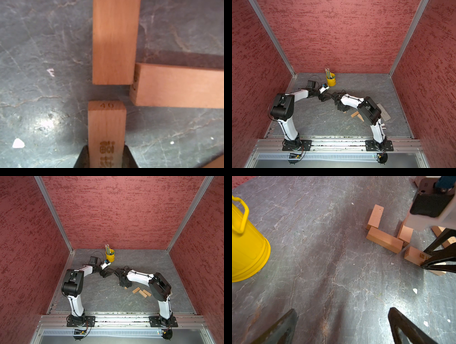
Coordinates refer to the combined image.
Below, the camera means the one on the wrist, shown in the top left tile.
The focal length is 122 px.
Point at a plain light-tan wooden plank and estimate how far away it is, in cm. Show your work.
Position in the image: (115, 34)
Opposite edges: (92, 31), (137, 31)
Apparent size = 137 - 92 = 45 px
True size ≈ 2.5 cm
Distance = focal length · true size / apparent size = 122 · 2.5 / 45 = 6.8 cm
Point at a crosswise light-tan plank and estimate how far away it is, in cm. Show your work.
Position in the image: (189, 86)
Opposite edges: (187, 107), (190, 67)
Apparent size = √((190 - 187)² + (107 - 67)²) = 40 px
True size ≈ 2.6 cm
Distance = focal length · true size / apparent size = 122 · 2.6 / 40 = 7.9 cm
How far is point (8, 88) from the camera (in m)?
0.08
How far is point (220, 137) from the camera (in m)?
0.11
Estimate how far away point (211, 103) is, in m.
0.09
